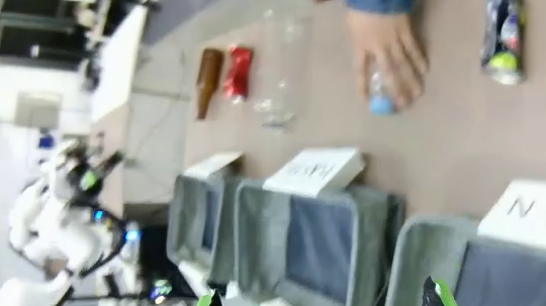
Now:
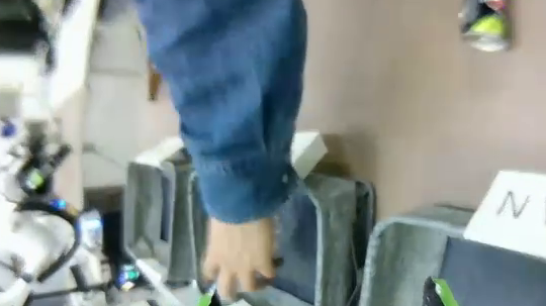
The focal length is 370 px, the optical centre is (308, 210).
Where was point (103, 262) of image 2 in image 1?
[137, 275]
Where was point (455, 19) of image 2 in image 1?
[477, 55]
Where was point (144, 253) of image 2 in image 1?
[186, 257]
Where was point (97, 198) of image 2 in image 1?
[137, 213]
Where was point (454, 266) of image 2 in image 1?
[473, 265]
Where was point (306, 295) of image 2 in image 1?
[339, 297]
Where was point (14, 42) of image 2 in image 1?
[55, 56]
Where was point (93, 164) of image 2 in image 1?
[135, 180]
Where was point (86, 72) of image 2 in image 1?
[130, 89]
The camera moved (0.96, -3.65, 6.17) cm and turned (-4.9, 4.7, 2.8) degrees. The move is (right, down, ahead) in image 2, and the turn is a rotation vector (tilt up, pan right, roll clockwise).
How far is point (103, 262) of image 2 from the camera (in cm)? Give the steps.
Same point in image 1: (137, 275)
Lens distortion: too large to triangulate
Depth by eye ≈ 172.1 cm
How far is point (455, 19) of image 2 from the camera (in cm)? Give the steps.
Same point in image 1: (477, 55)
Lens distortion: too large to triangulate
Depth by eye ≈ 35.2 cm
